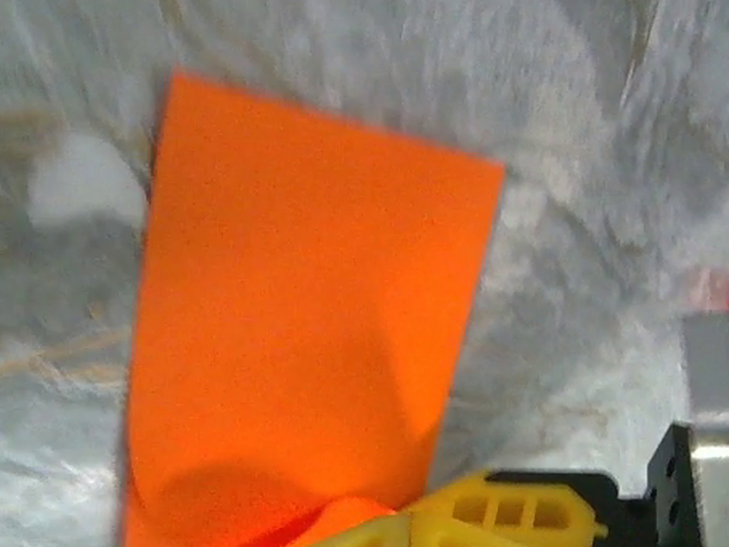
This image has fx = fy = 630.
Input: Is the surface at (182, 539) at a shallower depth than the surface at (535, 268)? Return JSON.
Output: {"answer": true}
Input: How much distance separates the camera from the surface at (244, 180)? Use metres. Roughly is fine. Return JSON.
Output: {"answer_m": 0.14}
Input: Of the surface at (305, 411) and the surface at (448, 366), which sits deeper in the scene? Return JSON.
Output: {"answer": "surface at (448, 366)"}
